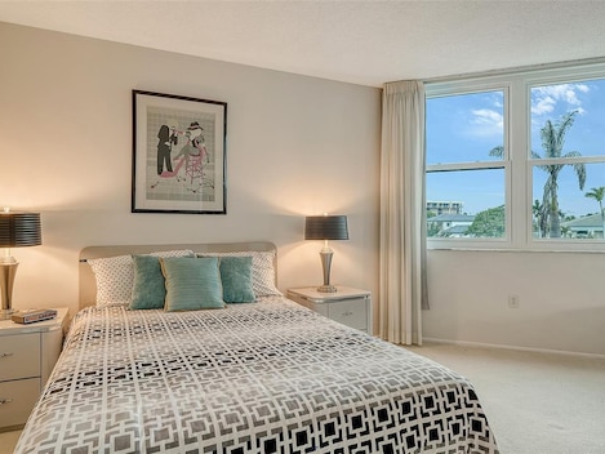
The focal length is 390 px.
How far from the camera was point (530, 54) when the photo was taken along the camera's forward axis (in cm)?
332

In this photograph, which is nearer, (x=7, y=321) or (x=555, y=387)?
(x=7, y=321)

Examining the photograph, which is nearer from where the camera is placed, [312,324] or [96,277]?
[312,324]

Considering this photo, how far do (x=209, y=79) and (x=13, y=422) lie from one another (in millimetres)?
2721

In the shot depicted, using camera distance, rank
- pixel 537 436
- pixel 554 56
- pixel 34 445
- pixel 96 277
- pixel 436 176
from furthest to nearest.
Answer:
1. pixel 436 176
2. pixel 554 56
3. pixel 96 277
4. pixel 537 436
5. pixel 34 445

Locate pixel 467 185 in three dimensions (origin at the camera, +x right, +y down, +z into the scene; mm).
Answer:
(1620, -414, 3966)

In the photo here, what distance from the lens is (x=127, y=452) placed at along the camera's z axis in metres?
1.04

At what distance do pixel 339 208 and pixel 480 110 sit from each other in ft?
5.46

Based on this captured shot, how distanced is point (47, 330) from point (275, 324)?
4.37 feet

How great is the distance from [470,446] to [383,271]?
2.48 meters

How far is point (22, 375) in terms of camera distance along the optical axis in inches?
84.9

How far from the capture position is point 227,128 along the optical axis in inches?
130

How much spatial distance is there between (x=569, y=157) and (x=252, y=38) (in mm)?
2983

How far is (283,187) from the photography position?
3.58 meters

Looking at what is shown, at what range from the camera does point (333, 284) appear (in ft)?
12.6

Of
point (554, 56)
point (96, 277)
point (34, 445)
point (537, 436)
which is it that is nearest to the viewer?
point (34, 445)

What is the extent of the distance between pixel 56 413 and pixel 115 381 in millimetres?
248

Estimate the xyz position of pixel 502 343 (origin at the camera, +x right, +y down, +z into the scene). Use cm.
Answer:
(186, 109, 377)

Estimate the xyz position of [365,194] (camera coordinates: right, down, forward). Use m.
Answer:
(0.63, -0.33, 4.00)

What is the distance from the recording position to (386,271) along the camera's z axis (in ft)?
12.9

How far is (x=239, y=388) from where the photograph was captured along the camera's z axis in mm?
1362

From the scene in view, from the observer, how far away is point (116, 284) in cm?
265

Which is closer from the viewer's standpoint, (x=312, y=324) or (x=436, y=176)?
(x=312, y=324)
